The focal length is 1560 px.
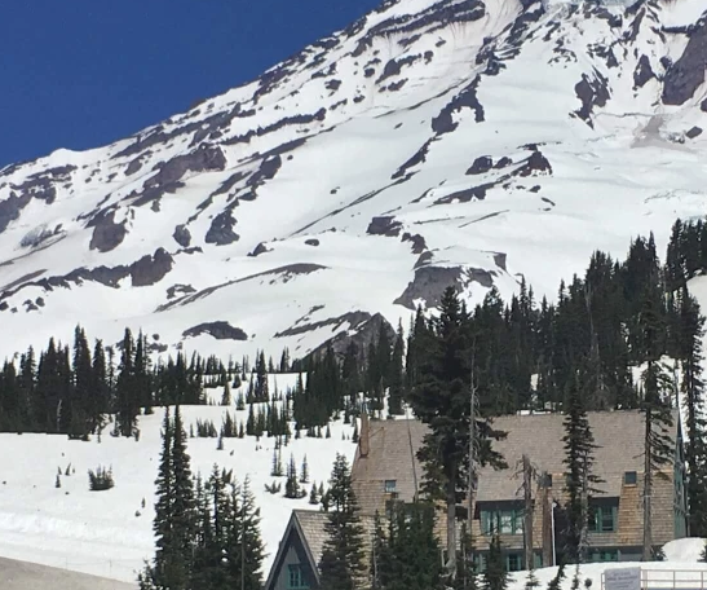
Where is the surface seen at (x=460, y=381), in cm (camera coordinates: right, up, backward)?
(539, -433, -7791)

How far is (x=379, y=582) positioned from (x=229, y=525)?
8.55 m

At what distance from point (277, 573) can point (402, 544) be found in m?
12.8

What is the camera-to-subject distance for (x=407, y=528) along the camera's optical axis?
2740 inches

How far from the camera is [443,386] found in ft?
255

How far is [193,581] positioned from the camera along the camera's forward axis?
235 ft

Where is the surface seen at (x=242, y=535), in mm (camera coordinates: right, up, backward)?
(-5510, -11888, -76818)

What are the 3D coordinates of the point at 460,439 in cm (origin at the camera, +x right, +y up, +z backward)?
(539, -725, -7773)

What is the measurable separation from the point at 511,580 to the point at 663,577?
39.6 feet

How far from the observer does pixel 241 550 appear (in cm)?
7304

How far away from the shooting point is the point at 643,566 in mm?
62866

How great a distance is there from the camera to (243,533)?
76.9 metres

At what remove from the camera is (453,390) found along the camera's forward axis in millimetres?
77585

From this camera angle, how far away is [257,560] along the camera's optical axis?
256ft

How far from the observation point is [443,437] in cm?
7765
